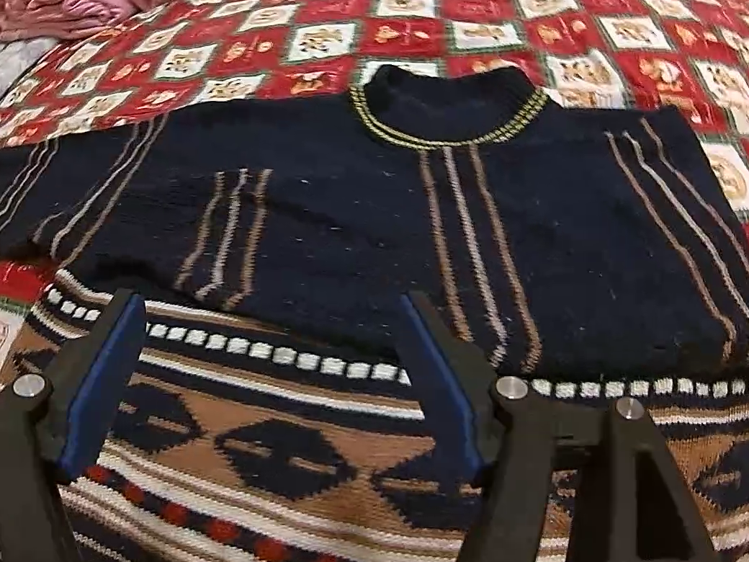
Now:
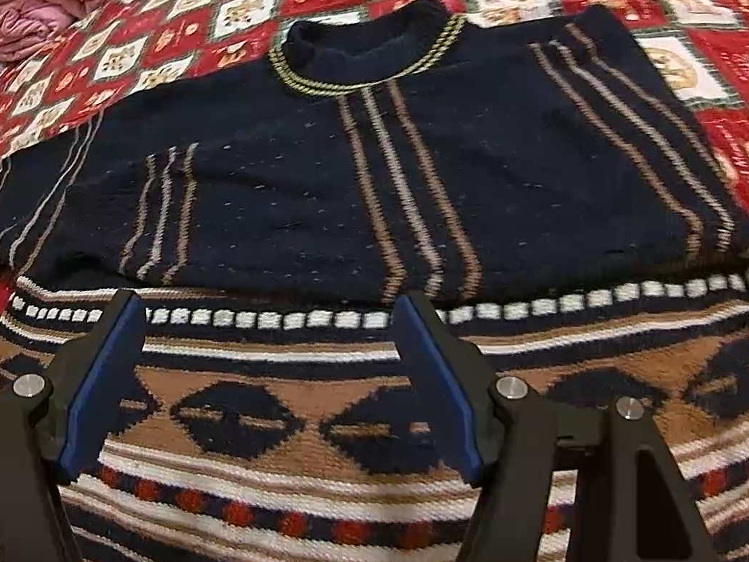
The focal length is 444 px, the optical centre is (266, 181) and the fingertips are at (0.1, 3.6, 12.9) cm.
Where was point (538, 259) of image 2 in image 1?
[591, 345]
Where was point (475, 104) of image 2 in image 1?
[550, 183]
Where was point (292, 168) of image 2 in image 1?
[369, 216]
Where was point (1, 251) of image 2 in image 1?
[43, 239]
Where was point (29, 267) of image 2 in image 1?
[72, 261]
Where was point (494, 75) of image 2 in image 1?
[570, 158]
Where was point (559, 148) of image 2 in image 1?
[621, 241]
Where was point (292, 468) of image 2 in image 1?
[337, 514]
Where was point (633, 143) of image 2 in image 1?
[687, 247]
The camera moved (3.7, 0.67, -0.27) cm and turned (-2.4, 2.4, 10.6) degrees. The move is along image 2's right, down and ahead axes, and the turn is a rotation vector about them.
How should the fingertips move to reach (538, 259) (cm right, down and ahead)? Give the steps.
In image 1: (591, 345)
Lens distortion: too large to triangulate
Estimated depth ≈ 16.7 cm
Right of the camera ≈ 12.0 cm
Down from the camera ≈ 3.5 cm
From the fingertips = (right, down, depth) − fingertips = (12.0, 3.5, 16.7) − (0.1, 3.6, 12.9) = (11.9, -0.1, 3.8) cm
If I closed now, would that point be between the fingertips? no
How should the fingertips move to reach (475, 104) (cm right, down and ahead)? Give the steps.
In image 1: (550, 183)
Lens distortion: too large to triangulate
Estimated depth ≈ 24.7 cm
Right of the camera ≈ 12.8 cm
Down from the camera ≈ -4.7 cm
From the fingertips = (right, down, depth) − fingertips = (12.8, -4.7, 24.7) − (0.1, 3.6, 12.9) = (12.7, -8.3, 11.8) cm
If I closed now, would that point be between the fingertips? no
